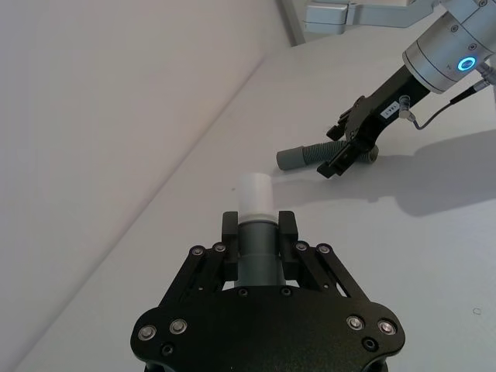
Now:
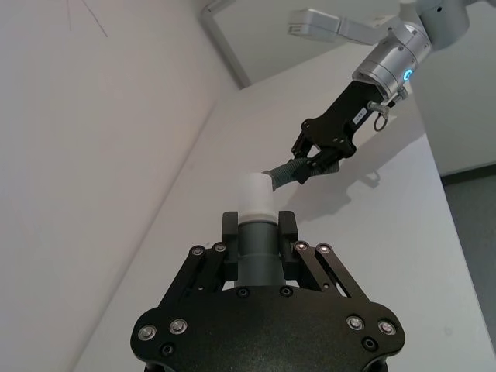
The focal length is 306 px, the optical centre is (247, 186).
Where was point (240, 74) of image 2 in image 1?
[297, 31]
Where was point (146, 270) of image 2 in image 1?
[171, 205]
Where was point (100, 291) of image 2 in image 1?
[125, 215]
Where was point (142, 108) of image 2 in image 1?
[192, 45]
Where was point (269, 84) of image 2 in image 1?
[327, 43]
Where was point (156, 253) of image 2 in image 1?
[183, 191]
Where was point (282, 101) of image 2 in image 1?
[338, 61]
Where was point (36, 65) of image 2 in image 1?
out of view
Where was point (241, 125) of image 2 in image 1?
[289, 81]
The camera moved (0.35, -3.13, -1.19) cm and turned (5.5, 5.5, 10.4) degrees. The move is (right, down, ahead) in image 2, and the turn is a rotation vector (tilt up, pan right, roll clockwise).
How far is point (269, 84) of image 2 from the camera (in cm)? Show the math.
In image 1: (327, 43)
Lens distortion: small
With the camera's turn undone = (327, 43) rotated by (-5.5, -5.5, -10.4) degrees = (271, 70)
Parallax in y = 70 - 84 = -14 px
Pixels from centre = 70 - 186 = -116 px
Depth = (focal length × move down - pixels from centre × move ahead) / parallax = (306 × (-3.13) - (-116) × (-1.19)) / (-14) = (-957.78 - 138.04) / (-14) = -1095.82 / (-14) = 78.3 cm
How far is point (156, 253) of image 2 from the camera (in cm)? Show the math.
In image 1: (183, 191)
Lens distortion: small
With the camera's turn undone = (183, 191) rotated by (-5.5, -5.5, -10.4) degrees = (156, 235)
Parallax in y = 235 - 253 = -18 px
Pixels from centre = 235 - 186 = 49 px
Depth = (focal length × move down - pixels from centre × move ahead) / parallax = (306 × (-3.13) - 49 × (-1.19)) / (-18) = (-957.78 - (-58.31)) / (-18) = -899.47 / (-18) = 50.0 cm
